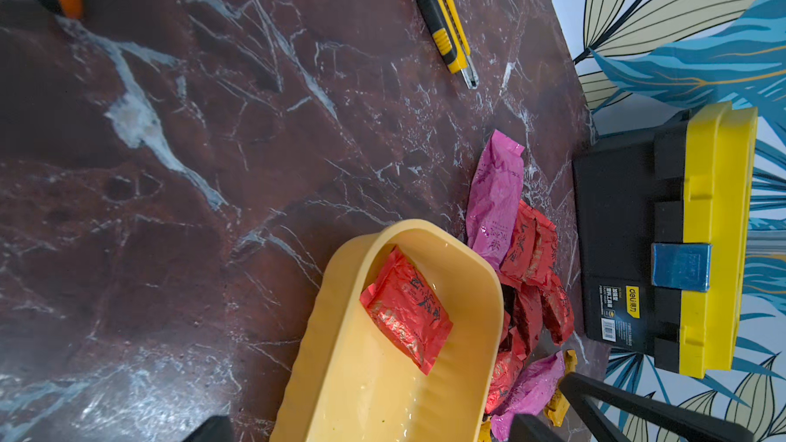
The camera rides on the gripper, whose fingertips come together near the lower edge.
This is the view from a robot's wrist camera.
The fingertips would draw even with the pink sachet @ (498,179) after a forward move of 9.6 inches.
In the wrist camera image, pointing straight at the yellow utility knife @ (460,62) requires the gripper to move up.
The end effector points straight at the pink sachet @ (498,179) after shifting 5.3 inches right and 0.8 inches up.
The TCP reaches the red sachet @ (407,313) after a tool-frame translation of 1.2 inches right, 2.1 inches down and 5.1 inches forward.
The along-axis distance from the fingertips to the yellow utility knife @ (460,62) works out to 10.5 inches.
